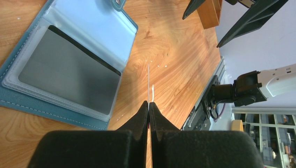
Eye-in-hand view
Prompt: checking depth order, the open card holder at (87, 32) or the tucked card at (70, 81) nearer the camera? Answer in a sentence.
Response: Comparing the open card holder at (87, 32) with the tucked card at (70, 81), the nearer to the camera is the tucked card.

Prompt: Estimate the true distance between the open card holder at (87, 32) and the tucked card at (70, 81). Report lengths in cm. Answer in a sentence.
Response: From the open card holder at (87, 32) to the tucked card at (70, 81) it is 5.6cm.

Prompt: Verify: the spot at pixel (223, 25) has smaller depth from the camera than the spot at pixel (211, 84). Reply YES or NO.
Response: NO.

Prompt: Is the spot at pixel (0, 99) more than 5cm from where the picture was taken? Reply YES or NO.
Response: YES.

Prompt: what is distance of the spot at pixel (242, 57) to the camera
Report lengths in cm. Answer in a sentence.
Response: The distance between the lens and the spot at pixel (242, 57) is 70.7cm.

